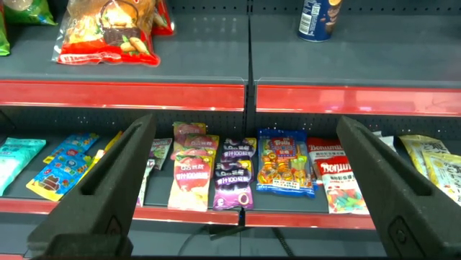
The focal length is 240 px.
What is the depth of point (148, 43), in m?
0.398
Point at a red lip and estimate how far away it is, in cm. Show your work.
Position in the image: (180, 94)
Opposite edges: (122, 82), (122, 107)
Apparent size = 107 - 82 = 25 px
Physical size ≈ 3.9 cm
Depth = focal length * physical size / apparent size = 240 * 3.9 / 25 = 37.4 cm
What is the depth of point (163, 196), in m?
0.662
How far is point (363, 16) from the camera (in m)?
0.544
